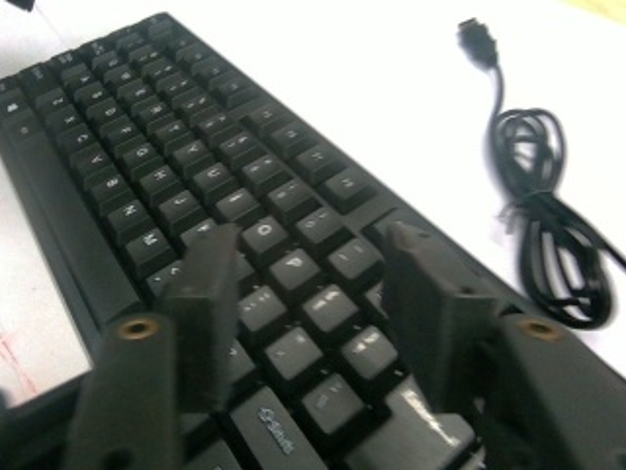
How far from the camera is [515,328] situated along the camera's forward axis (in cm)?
7.0

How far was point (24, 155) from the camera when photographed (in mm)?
189

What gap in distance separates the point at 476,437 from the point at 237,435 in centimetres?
6.6

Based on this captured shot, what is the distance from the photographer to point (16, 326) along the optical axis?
0.156 meters

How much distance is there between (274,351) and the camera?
132 mm

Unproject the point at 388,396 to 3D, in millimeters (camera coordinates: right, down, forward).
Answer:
(21, 47, 125)

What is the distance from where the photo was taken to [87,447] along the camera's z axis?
0.047 metres

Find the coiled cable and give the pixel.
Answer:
(550, 255)

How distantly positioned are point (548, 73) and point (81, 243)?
10.62 inches

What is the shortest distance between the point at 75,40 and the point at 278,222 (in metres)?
0.232

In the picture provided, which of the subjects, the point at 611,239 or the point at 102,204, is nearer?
the point at 102,204

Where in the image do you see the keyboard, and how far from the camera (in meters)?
[153,126], 0.198 meters

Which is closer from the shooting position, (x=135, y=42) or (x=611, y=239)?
(x=611, y=239)

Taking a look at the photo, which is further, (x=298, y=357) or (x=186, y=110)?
(x=186, y=110)

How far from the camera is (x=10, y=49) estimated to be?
0.275 meters

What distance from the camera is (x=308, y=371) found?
0.130m

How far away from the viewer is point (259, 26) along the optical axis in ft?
0.955

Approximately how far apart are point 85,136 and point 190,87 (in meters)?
0.058

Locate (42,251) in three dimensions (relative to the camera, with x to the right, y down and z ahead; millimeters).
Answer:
(-110, 7, 162)
